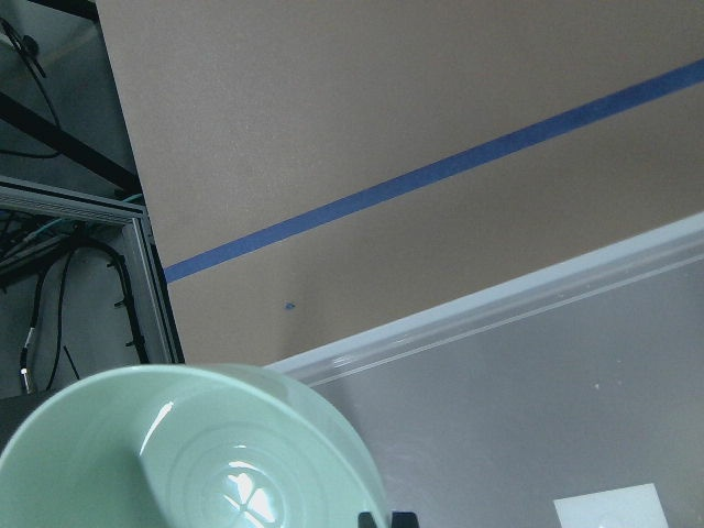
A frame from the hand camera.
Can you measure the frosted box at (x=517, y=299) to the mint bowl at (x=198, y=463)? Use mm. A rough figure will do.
164 millimetres
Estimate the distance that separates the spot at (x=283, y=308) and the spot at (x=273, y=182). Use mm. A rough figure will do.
75 millimetres
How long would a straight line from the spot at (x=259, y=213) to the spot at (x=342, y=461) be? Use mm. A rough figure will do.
178 millimetres
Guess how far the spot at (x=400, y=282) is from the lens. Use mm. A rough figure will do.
274 millimetres
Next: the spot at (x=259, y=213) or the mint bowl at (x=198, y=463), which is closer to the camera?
the mint bowl at (x=198, y=463)
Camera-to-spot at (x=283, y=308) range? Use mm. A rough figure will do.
295 millimetres
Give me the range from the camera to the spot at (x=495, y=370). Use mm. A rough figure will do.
256 millimetres
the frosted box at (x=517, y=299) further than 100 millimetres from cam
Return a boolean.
true
